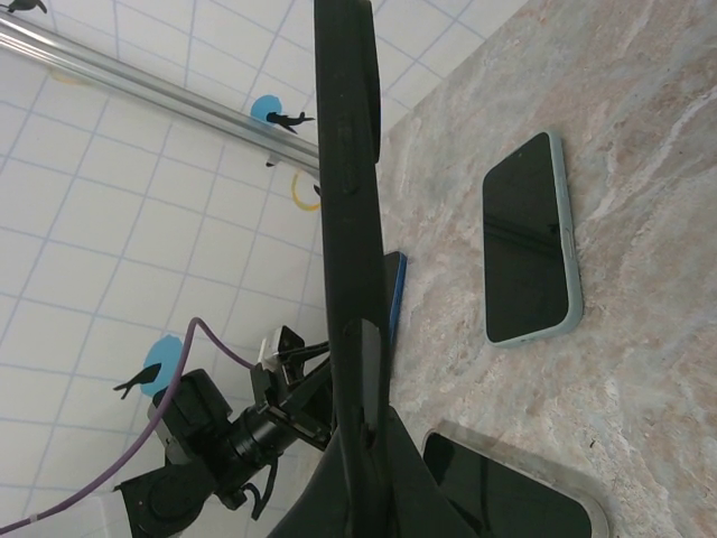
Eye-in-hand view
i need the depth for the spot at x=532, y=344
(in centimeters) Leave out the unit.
27.9
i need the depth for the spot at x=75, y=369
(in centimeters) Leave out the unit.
54.0
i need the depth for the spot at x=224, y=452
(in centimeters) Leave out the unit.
42.8
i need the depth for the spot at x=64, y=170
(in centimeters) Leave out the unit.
57.7
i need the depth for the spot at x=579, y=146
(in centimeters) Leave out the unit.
29.4
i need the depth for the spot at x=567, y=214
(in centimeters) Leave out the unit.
27.8
